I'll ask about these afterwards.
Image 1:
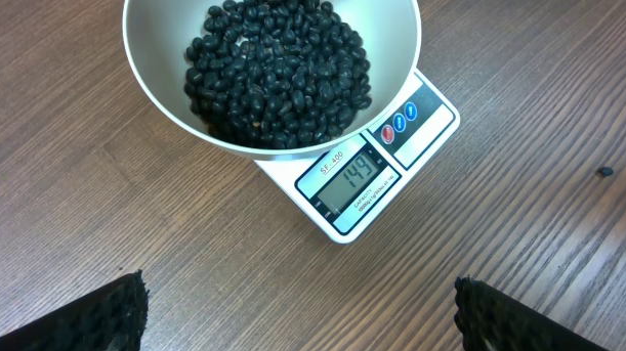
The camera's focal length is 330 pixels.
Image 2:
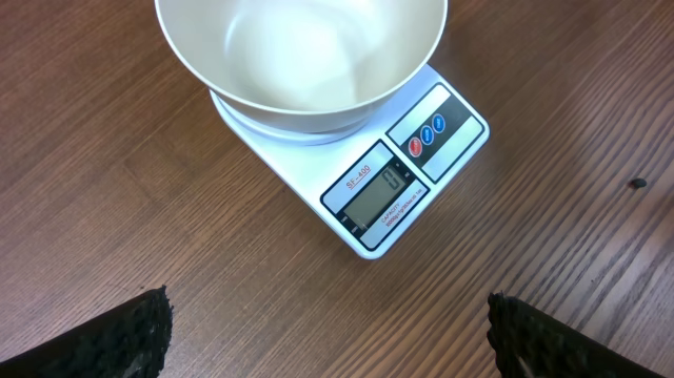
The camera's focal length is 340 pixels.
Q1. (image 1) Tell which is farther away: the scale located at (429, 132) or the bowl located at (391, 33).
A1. scale

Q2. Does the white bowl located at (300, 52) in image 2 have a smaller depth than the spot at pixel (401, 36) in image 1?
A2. no

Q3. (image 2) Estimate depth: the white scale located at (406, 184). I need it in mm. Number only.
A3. 260

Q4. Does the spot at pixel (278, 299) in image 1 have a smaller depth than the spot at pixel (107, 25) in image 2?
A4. yes

